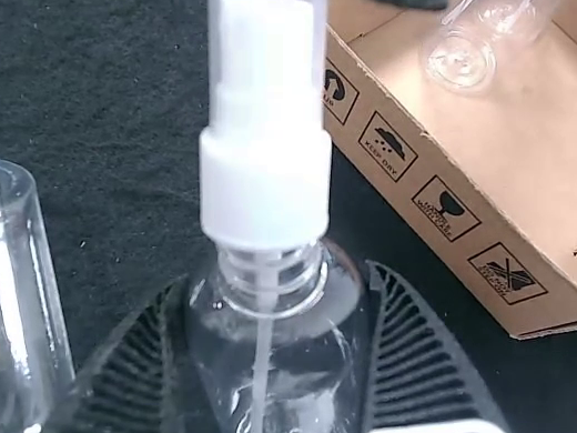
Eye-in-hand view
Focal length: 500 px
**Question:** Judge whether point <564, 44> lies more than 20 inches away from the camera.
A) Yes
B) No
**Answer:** B

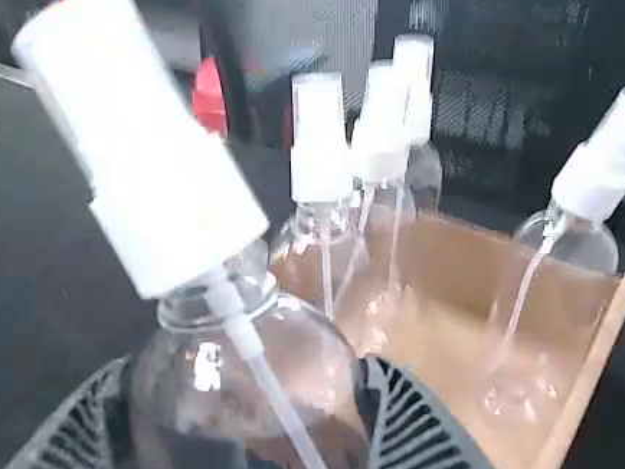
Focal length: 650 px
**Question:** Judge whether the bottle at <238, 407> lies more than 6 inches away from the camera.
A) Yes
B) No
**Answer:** B

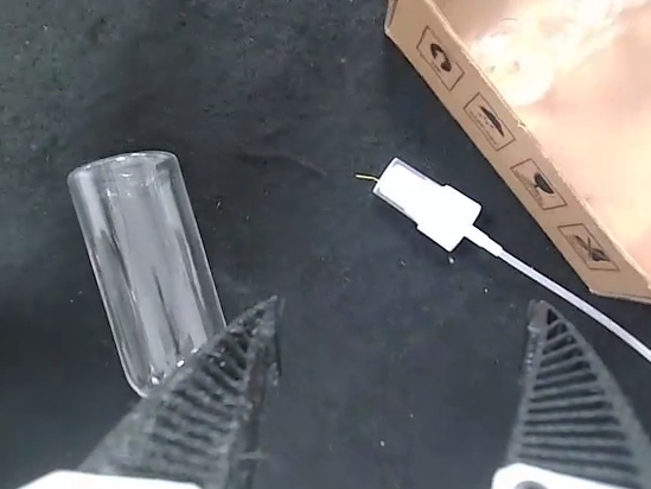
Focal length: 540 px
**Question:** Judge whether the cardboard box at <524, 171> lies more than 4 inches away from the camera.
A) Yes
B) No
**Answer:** A

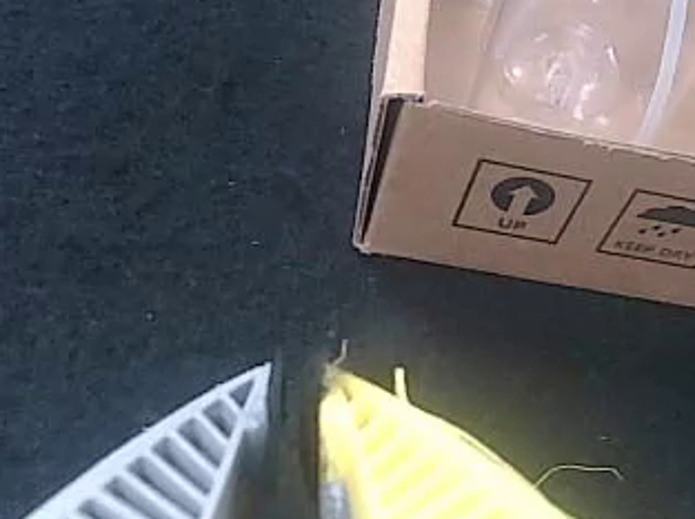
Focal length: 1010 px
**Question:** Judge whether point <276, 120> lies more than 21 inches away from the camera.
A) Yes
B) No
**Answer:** B

